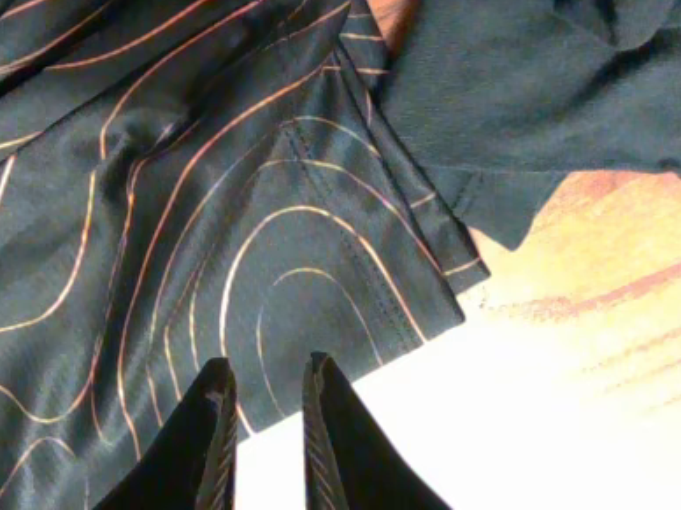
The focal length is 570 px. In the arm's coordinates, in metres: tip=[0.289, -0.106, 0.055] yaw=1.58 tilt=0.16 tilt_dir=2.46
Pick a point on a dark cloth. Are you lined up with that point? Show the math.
Dark cloth: pixel (518, 97)
Spot straight below the gripper: (241, 247)
Error right in the picture ≈ 0.071 m
Error up in the picture ≈ 0.041 m
Picture right, in the arm's axes = (cos(yaw), sin(yaw)) = (cos(1.58), sin(1.58)) = (-0.009, 1.000)
Picture up, in the arm's axes = (-sin(yaw), cos(yaw)) = (-1.000, -0.009)
Move = error right × picture right + error up × picture up = 0.071 × (-0.009, 1.000) + 0.041 × (-1.000, -0.009) = (-0.042, 0.071) m
Target = tip + move = (0.289, -0.106) + (-0.042, 0.071) = (0.247, -0.035) m
Length of the move = √((-0.042)² + 0.071²) = 0.082 m
Lined up (within 0.02 m)? 0.082 ≥ 0.02, so no
